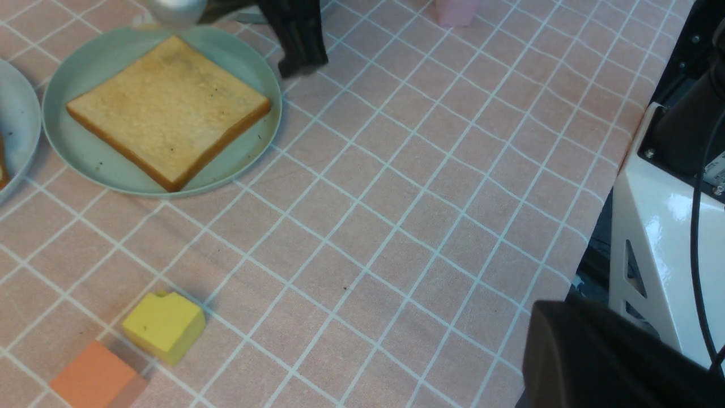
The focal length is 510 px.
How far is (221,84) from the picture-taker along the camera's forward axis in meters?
0.45

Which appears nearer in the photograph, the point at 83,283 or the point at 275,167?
the point at 83,283

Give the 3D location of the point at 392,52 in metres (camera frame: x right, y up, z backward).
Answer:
(0.029, 0.170, -0.552)

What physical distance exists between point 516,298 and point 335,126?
8.81 inches

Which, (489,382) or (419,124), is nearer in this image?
(489,382)

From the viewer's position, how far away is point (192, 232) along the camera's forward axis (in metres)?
0.40

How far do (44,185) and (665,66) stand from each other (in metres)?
0.68

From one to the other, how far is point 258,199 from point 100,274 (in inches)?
5.04

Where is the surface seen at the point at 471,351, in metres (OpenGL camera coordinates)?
(0.081, -0.108, -0.394)

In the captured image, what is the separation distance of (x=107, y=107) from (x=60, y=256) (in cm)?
12.9

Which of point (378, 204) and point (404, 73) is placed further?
point (404, 73)

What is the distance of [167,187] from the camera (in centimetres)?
40.8

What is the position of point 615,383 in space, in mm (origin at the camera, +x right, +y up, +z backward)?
(42, -29, -86)

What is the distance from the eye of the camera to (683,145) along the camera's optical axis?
0.51m

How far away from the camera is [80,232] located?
38.0 centimetres

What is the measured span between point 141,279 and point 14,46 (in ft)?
0.86

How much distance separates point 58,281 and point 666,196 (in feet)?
1.80

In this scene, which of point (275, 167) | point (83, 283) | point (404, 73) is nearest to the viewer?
point (83, 283)

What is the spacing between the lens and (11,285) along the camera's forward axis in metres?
0.35

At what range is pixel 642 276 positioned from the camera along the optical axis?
1.688 feet

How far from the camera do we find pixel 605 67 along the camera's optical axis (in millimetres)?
608

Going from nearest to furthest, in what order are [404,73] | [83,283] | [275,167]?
1. [83,283]
2. [275,167]
3. [404,73]

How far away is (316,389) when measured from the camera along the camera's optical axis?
357 mm
